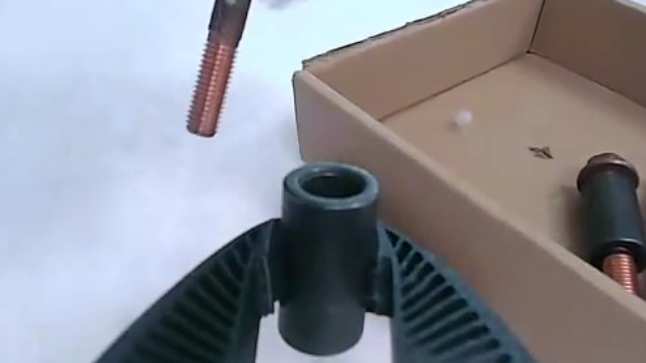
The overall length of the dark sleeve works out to four centimetres.
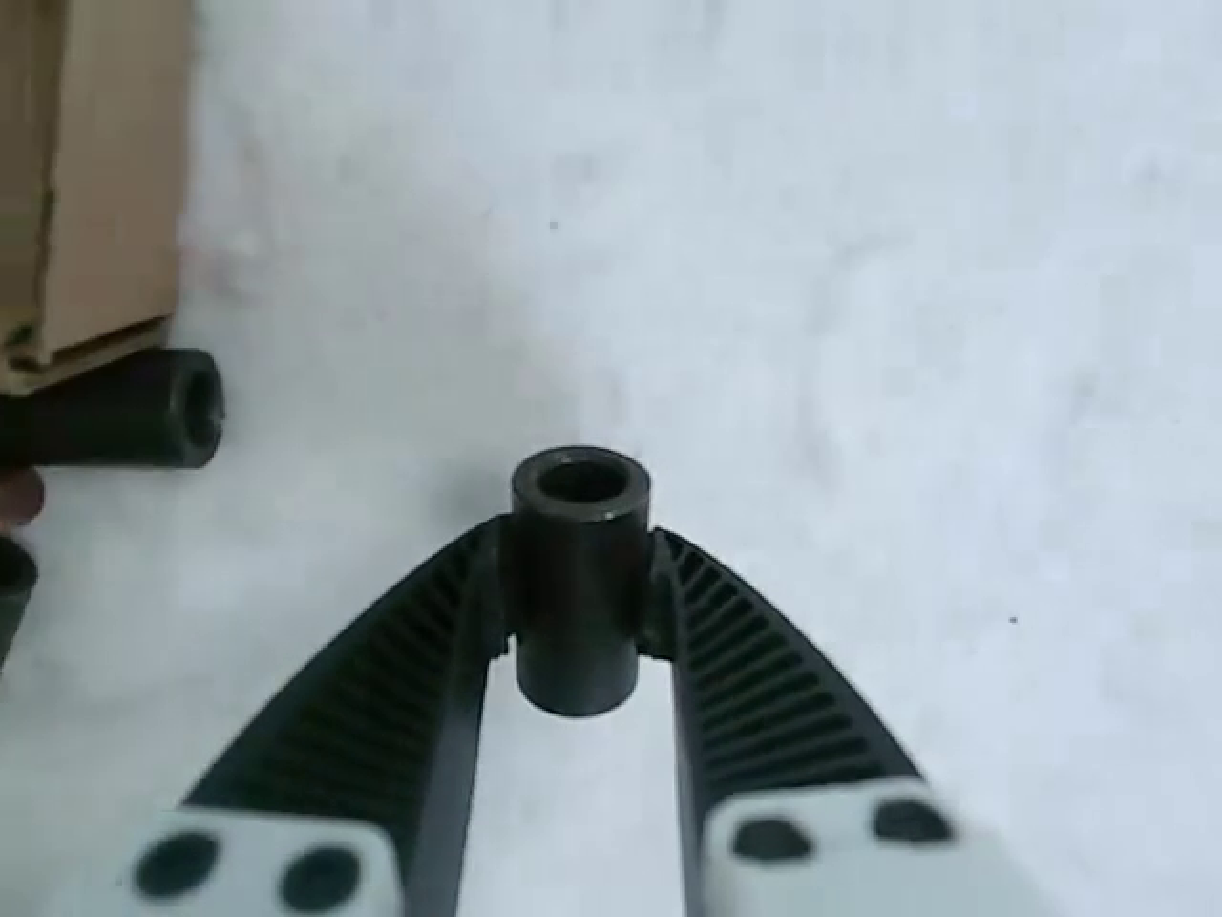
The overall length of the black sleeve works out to four centimetres.
